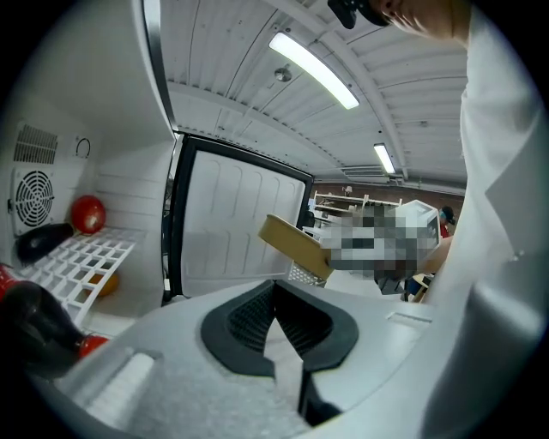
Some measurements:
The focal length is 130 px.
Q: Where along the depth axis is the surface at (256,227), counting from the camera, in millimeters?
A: About 373 millimeters.
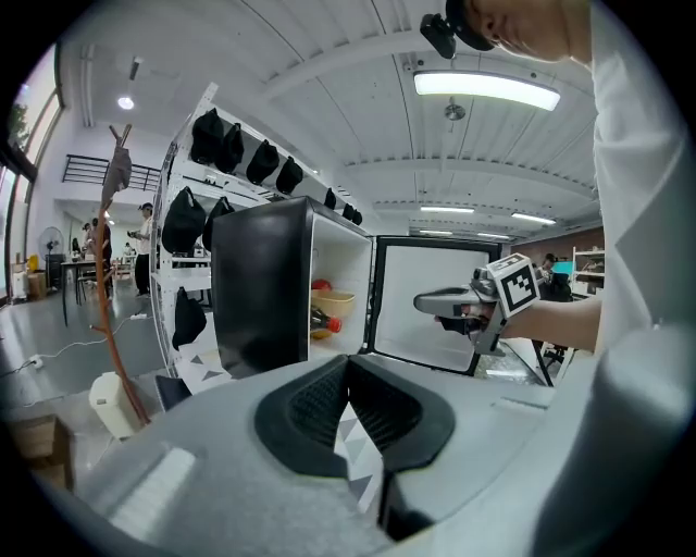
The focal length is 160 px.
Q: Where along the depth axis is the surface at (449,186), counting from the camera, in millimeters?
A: About 3039 millimeters.
